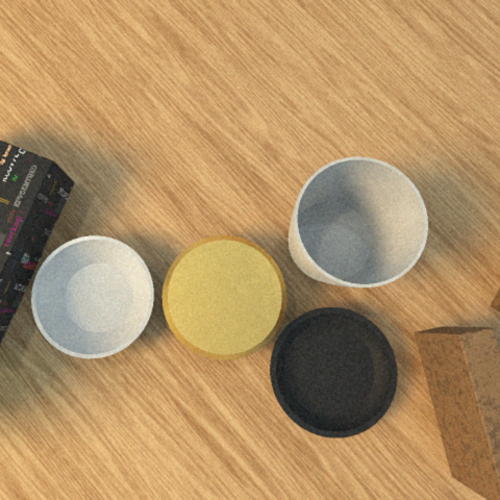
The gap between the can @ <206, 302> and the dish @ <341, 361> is 0.5 centimetres.
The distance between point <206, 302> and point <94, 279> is 9.0 centimetres.
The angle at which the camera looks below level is 80 degrees.
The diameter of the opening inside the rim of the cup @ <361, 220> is 7.7 centimetres.
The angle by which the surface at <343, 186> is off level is 82 degrees.
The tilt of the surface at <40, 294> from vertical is 30 degrees.
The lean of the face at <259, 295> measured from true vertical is 90 degrees.
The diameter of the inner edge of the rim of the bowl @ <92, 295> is 7.9 centimetres.
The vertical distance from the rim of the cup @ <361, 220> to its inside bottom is 6.9 centimetres.
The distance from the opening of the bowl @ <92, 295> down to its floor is 1.9 centimetres.
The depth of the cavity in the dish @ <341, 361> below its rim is 1.2 centimetres.
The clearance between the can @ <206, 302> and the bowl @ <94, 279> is 0.6 centimetres.
